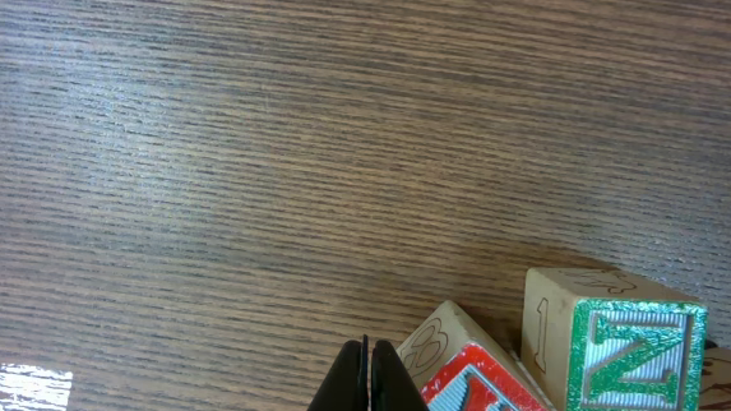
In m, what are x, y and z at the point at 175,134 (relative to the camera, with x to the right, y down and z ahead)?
(-0.055, -0.021, 0.120)

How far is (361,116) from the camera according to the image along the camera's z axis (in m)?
0.118

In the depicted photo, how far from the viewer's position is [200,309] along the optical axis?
0.124 m

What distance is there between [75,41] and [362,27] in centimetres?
8.3

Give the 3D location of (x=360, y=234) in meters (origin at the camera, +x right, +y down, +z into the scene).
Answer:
(-0.001, 0.008, 0.121)

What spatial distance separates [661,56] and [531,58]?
0.118ft

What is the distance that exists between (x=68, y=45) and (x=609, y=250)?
0.549 ft

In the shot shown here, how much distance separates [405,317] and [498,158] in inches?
2.10

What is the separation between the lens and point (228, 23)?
11.7 cm

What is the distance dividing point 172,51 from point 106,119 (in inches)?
1.10

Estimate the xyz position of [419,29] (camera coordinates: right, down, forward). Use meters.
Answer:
(0.015, -0.049, 0.116)

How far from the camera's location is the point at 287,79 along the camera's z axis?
0.118m

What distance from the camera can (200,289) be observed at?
124 mm

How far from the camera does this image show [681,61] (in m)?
0.114

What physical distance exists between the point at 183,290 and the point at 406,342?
68mm

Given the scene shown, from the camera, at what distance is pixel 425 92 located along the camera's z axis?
11.7 centimetres

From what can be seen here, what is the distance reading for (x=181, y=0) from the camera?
4.60 inches

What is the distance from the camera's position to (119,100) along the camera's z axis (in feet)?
0.394
